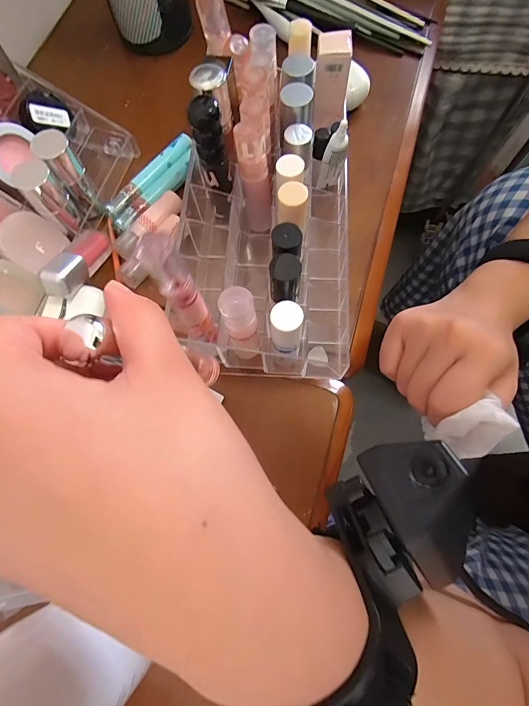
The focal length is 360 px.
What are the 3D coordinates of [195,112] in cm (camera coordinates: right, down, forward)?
(-3.9, -13.7, 20.8)

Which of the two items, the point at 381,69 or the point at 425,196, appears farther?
the point at 425,196

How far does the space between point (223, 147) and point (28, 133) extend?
0.564 feet

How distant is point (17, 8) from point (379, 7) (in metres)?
0.369

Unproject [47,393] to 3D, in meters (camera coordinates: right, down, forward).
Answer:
(-0.051, 0.009, 0.086)

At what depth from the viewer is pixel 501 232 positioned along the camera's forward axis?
1.154 feet

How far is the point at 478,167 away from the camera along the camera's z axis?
0.652 m

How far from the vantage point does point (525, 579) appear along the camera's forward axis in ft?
0.958

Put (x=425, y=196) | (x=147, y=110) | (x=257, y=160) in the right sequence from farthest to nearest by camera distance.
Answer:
(x=425, y=196) → (x=147, y=110) → (x=257, y=160)

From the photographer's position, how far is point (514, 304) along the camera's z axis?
0.258m

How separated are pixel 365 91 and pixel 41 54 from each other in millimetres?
341

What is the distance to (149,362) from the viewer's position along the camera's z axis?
0.359ft

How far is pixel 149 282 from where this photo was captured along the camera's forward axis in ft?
0.994

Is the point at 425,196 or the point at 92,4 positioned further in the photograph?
the point at 425,196

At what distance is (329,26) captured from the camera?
38.1 cm

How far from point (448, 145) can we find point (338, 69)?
0.469 metres

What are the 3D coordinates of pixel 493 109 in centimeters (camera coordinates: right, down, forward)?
(36.1, -38.4, 57.4)

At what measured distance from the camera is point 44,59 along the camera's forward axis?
388mm

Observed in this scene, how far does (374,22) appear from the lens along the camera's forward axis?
1.235ft

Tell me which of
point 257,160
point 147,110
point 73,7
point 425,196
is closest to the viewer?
point 257,160

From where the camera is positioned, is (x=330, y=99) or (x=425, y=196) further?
(x=425, y=196)

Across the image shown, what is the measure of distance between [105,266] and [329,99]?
9.10 inches

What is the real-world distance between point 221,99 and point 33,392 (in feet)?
0.735
